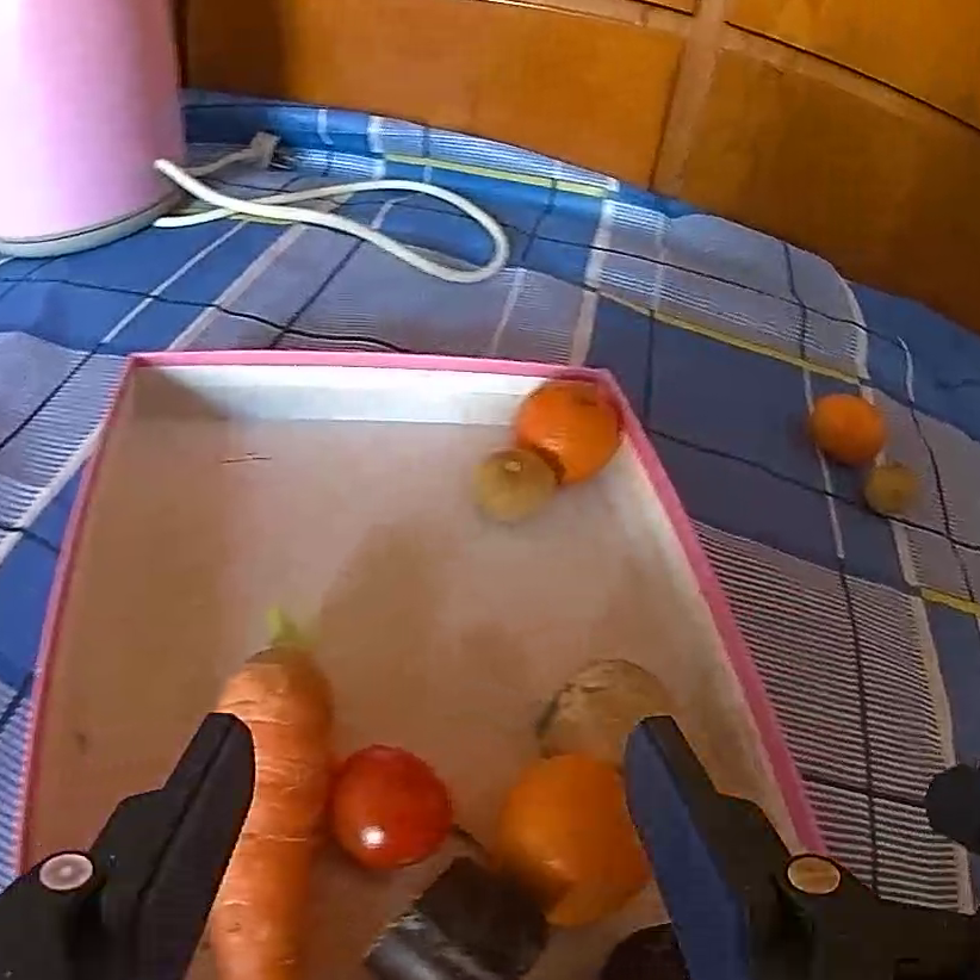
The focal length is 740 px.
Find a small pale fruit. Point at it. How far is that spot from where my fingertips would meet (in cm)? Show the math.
Where the fingertips would meet: pixel (434, 723), depth ≈ 13.1 cm
Small pale fruit: pixel (513, 484), depth ≈ 24.5 cm
Ahead = object depth - fingertip depth = 24.5 - 13.1 = 11.4 cm
Right of the fingertips ≈ 2.6 cm
Down from the fingertips ≈ -5.1 cm
Distance = √(ahead² + right² + down²) = √(11.4² + 2.6² + (-5.1)²) = 12.8 cm
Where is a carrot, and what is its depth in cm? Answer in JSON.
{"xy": [271, 847], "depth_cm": 14.6}
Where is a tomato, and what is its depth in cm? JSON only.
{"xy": [390, 804], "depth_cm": 15.9}
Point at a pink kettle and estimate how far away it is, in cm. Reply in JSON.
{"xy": [48, 59], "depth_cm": 29.2}
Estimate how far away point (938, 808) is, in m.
0.142
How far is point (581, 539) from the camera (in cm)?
25.6
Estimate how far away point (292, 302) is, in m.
0.346
